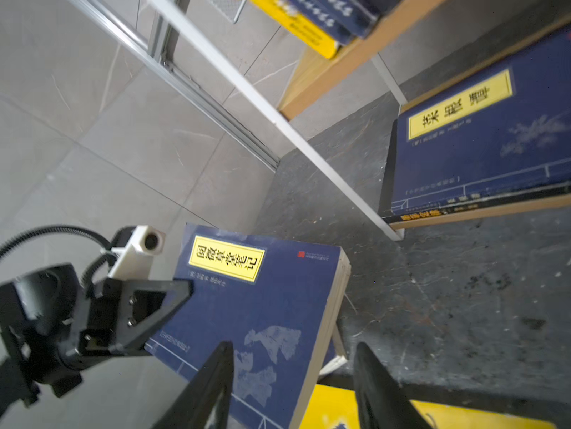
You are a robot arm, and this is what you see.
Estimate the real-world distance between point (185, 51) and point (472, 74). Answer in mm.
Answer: 639 mm
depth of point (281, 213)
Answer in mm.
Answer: 580 mm
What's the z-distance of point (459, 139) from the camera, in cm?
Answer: 22.3 cm
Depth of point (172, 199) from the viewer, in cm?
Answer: 64.3 cm
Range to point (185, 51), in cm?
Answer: 62.2 cm
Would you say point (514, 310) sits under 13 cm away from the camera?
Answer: no
